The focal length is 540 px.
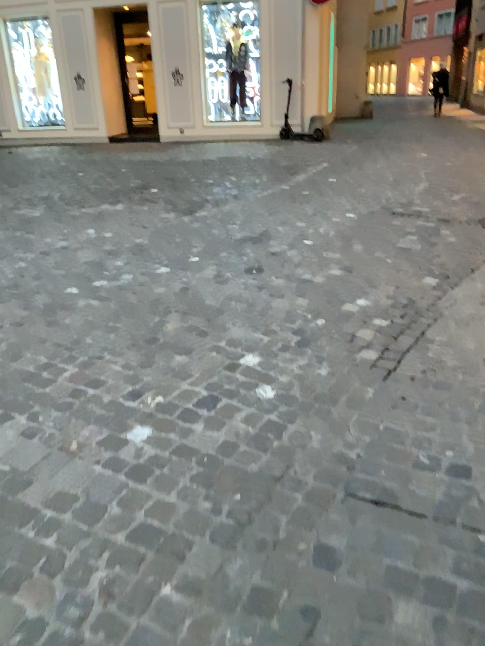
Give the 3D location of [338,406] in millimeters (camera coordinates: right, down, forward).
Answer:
(408, 380, 2254)

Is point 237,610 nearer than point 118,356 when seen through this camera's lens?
Yes

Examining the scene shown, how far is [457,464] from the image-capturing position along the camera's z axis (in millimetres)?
1852

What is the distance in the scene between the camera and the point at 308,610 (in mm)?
1374

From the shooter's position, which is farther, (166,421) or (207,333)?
(207,333)

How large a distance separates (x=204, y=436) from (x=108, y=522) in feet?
1.67

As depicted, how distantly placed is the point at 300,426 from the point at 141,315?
136cm

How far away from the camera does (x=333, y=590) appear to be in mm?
1423

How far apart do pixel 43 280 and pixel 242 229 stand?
5.83 ft

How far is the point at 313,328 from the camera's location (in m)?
2.93

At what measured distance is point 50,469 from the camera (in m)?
1.90

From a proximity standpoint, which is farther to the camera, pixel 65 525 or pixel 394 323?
pixel 394 323

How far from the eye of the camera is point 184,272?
381cm

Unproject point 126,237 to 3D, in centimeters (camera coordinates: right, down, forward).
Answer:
(-102, -70, 477)

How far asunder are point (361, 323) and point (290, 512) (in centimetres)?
150

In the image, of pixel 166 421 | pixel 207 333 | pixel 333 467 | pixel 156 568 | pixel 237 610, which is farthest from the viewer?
pixel 207 333

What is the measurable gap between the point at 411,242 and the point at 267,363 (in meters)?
2.29

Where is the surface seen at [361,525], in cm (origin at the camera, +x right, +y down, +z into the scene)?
(36, 64, 163)

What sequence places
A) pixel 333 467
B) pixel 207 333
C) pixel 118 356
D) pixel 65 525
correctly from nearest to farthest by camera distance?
pixel 65 525
pixel 333 467
pixel 118 356
pixel 207 333

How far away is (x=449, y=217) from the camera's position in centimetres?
498

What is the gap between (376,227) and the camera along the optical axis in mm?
4746

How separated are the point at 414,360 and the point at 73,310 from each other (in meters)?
1.99

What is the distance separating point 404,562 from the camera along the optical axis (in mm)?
1491
